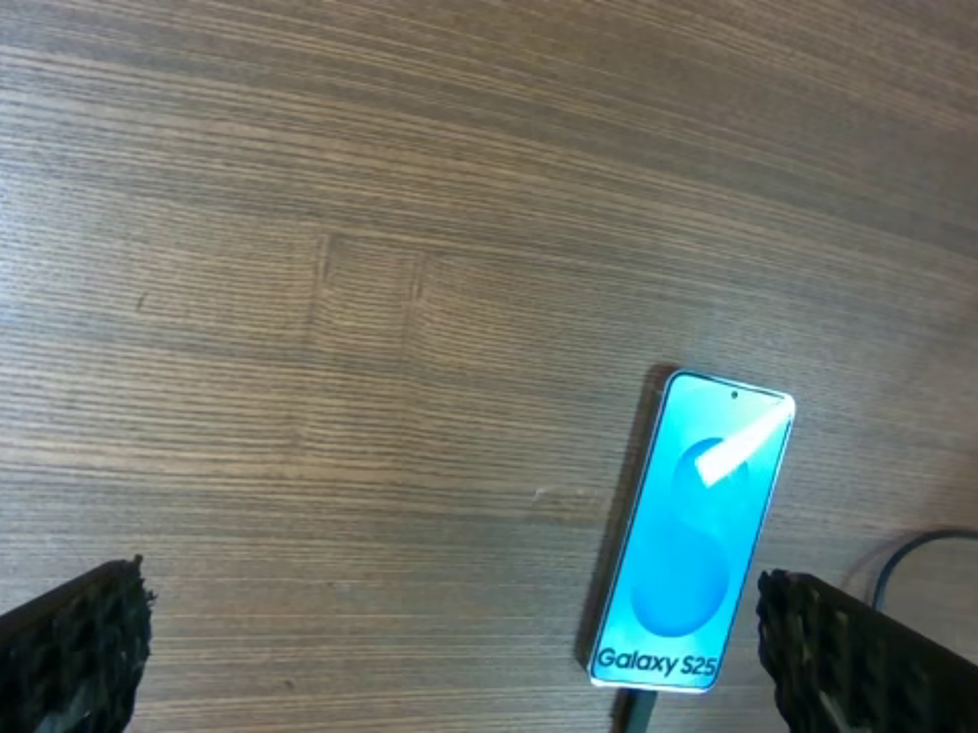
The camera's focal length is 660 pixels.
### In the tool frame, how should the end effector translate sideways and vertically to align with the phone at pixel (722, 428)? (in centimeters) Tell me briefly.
Move 11.4 cm to the right and 8.2 cm down.

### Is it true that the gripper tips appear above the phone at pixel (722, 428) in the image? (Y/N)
N.

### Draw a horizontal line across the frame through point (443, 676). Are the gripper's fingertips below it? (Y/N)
N.

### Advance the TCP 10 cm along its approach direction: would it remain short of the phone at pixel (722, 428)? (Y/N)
Y

